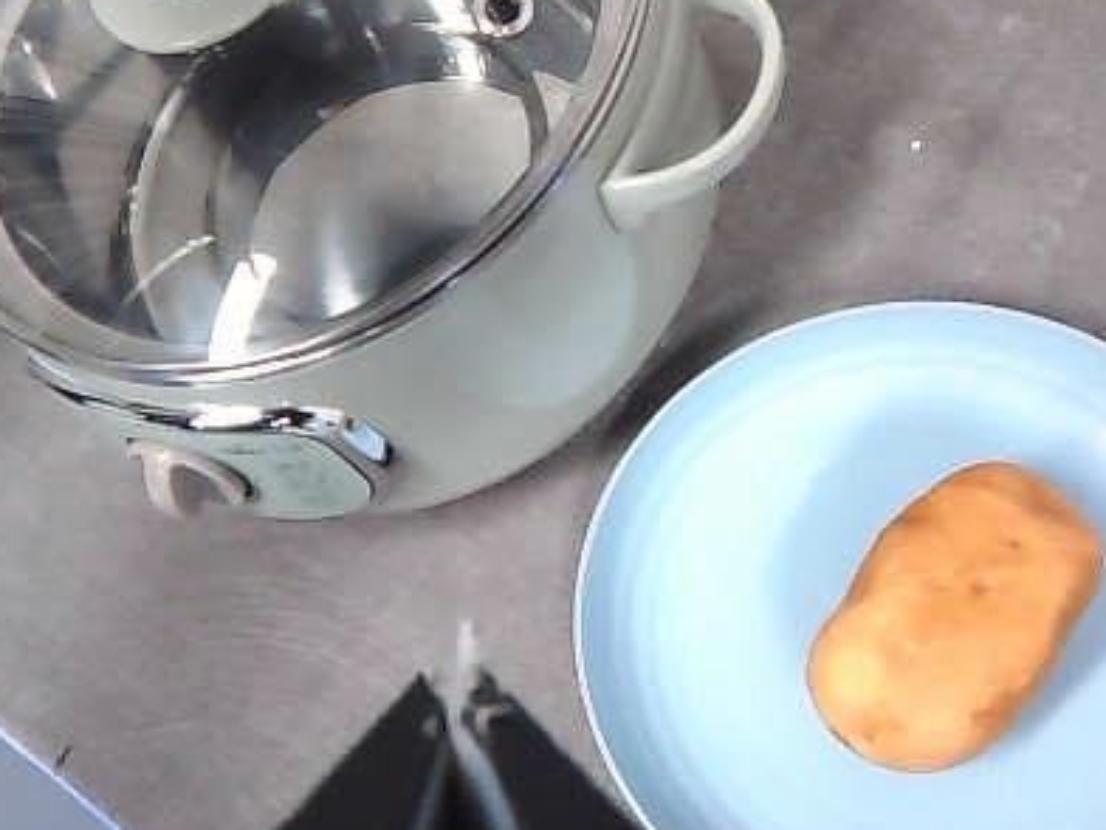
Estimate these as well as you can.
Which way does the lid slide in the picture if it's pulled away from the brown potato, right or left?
left
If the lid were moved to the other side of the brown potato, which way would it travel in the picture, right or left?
right
